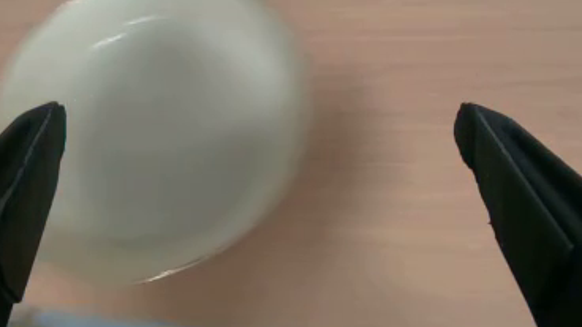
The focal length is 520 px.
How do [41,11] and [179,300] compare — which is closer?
[179,300]

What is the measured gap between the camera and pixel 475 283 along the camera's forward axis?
19.3 centimetres

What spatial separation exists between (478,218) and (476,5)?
103 millimetres

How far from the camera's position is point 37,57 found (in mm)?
218

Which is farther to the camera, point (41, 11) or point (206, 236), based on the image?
point (41, 11)

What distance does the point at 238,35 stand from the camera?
0.23m

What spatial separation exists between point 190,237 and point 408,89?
0.363 ft

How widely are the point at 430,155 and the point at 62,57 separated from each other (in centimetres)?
16.7

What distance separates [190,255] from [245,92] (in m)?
0.08

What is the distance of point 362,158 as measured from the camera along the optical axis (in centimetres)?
21.4

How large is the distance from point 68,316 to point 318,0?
0.18 meters

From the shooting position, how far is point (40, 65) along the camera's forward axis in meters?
0.22

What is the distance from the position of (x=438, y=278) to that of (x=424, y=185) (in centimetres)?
3.5

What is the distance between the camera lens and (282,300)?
0.19 meters

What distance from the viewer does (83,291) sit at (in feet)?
0.64

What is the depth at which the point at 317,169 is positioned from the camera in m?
0.21

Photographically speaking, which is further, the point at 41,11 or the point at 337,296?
the point at 41,11

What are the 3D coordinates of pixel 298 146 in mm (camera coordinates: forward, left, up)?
(217, -2, 8)

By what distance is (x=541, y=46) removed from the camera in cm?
23.4

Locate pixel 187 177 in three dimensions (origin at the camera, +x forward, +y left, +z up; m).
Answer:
(0.212, 0.043, -0.006)

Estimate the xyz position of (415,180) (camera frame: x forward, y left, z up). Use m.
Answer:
(0.210, -0.047, -0.006)
